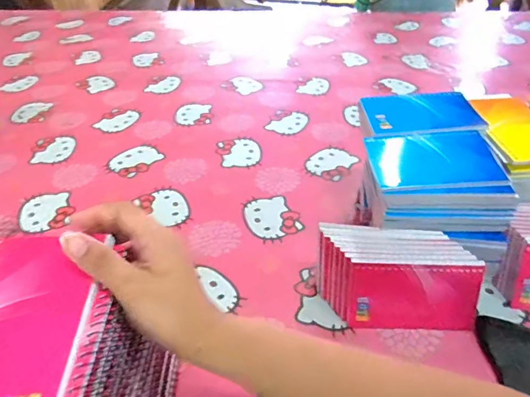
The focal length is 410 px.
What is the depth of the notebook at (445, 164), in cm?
44.6
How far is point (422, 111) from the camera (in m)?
0.491
